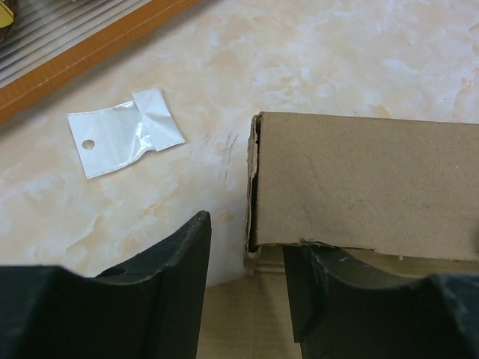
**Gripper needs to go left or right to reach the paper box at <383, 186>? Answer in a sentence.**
The side of the gripper that the paper box at <383, 186> is on is the right.

